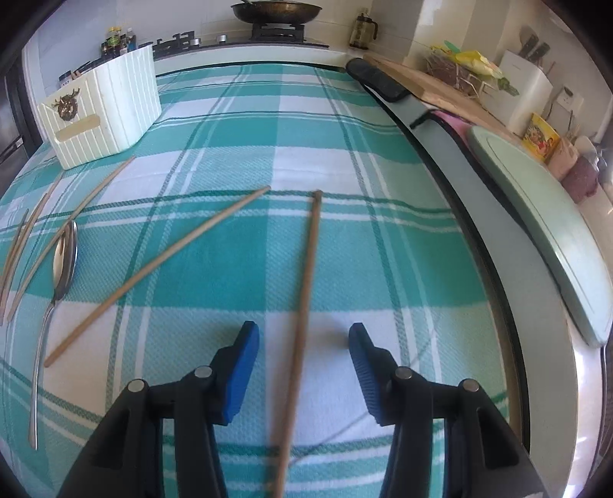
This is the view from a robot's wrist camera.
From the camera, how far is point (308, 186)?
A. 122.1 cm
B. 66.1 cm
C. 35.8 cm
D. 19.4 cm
D. 19.4 cm
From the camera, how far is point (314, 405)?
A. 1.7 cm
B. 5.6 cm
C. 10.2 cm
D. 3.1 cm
C. 10.2 cm
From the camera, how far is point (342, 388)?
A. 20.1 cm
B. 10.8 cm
B. 10.8 cm
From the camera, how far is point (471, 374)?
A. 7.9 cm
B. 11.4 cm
B. 11.4 cm
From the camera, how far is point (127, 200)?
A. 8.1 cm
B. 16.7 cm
B. 16.7 cm
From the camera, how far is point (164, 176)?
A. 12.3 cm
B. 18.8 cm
B. 18.8 cm
